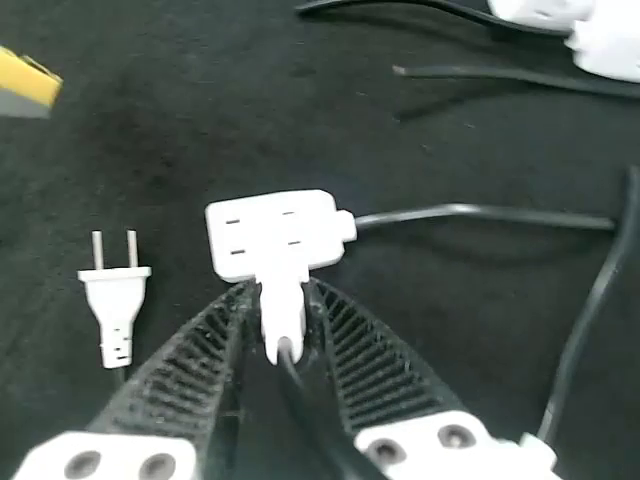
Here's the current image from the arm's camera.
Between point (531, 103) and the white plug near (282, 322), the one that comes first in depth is the white plug near (282, 322).
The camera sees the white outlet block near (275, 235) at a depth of 16 cm.
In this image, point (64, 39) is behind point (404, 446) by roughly 14 cm.
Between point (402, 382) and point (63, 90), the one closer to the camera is point (402, 382).
